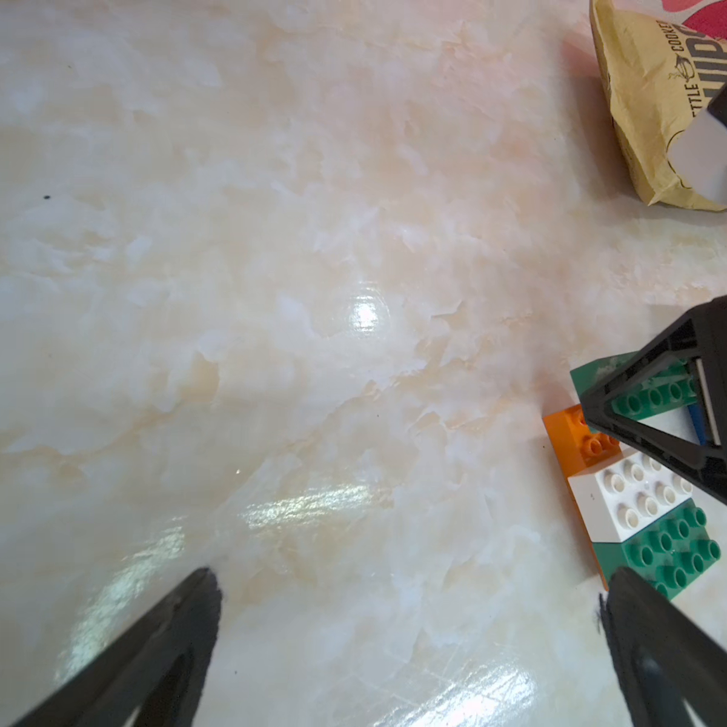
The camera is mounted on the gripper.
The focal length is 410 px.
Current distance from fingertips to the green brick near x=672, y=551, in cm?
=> Looks like 16.6 cm.
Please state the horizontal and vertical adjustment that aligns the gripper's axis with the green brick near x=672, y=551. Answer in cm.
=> The gripper should go 12.5 cm to the right and 8.1 cm down.
